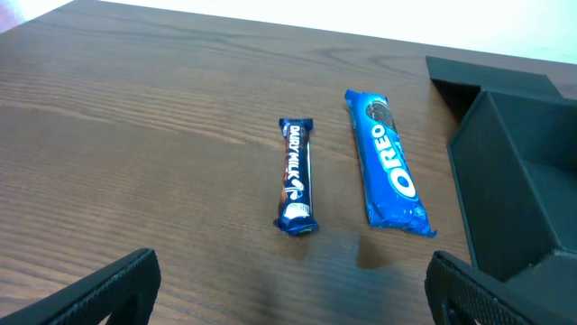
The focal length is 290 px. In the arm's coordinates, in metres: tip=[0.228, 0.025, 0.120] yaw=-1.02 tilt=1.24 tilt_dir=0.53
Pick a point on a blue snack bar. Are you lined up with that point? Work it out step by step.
Blue snack bar: at (395, 210)
Where the gripper would land if it went straight down: below the image
Error right in the image ≈ 0.093 m
Error up in the image ≈ 0.099 m
Image right, in the arm's axes = (cos(yaw), sin(yaw)) = (cos(-1.02), sin(-1.02)) = (0.523, -0.852)
Image up, in the arm's axes = (-sin(yaw), cos(yaw)) = (0.852, 0.523)
Move = error right * image right + error up * image up = 0.093 * (0.523, -0.852) + 0.099 * (0.852, 0.523) = (0.133, -0.027) m
Target = tip + move = (0.228, 0.025) + (0.133, -0.027) = (0.361, -0.002) m
Distance to move = sqrt(0.133^2 + (-0.027)^2) = 0.136 m
Lined up (within 0.02 m)? 0.136 >= 0.02, so no
